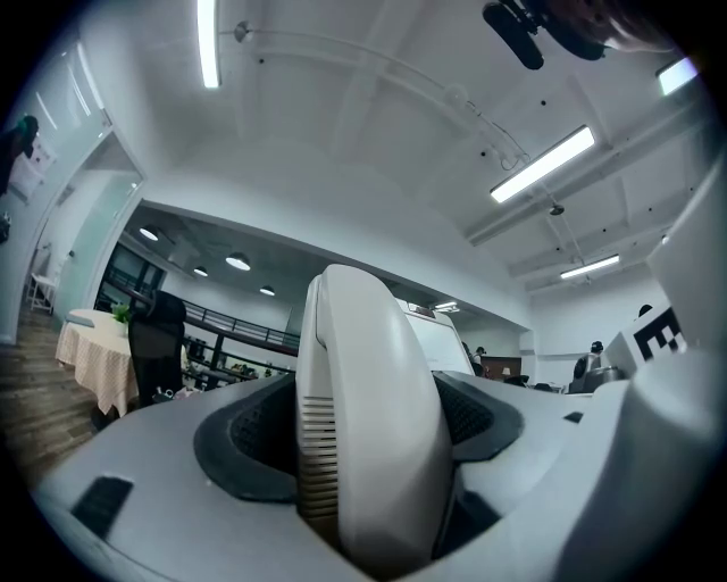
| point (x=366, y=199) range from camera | 7.7 feet |
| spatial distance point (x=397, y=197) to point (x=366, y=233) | 3.1 feet |
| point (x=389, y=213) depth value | 8.0 feet |
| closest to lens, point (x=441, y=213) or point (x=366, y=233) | point (x=366, y=233) |
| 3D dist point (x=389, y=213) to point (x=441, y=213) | 3.7 feet |
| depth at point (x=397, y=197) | 8.3 feet |
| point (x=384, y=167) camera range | 7.6 feet |
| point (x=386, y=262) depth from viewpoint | 7.2 feet |
